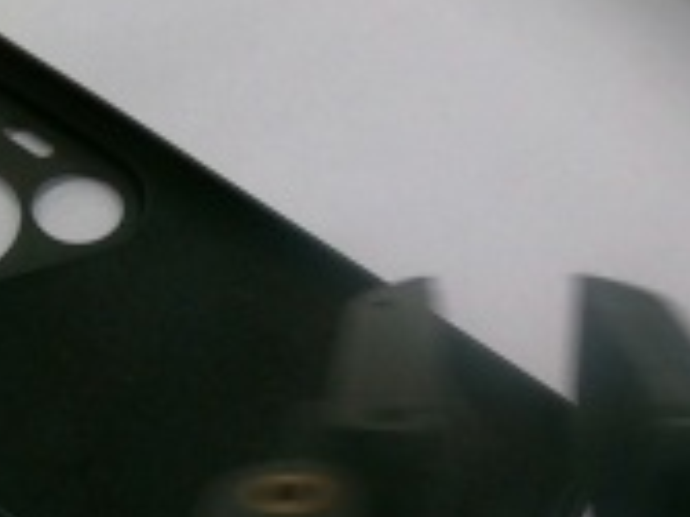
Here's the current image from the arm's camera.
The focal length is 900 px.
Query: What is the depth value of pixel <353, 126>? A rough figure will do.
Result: roughly 21 centimeters
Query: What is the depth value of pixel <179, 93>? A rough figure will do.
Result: roughly 21 centimeters
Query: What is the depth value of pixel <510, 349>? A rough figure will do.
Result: roughly 18 centimeters
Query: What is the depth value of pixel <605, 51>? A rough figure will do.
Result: roughly 24 centimeters
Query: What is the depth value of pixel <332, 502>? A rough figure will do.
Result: roughly 7 centimeters
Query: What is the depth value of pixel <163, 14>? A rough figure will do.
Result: roughly 22 centimeters
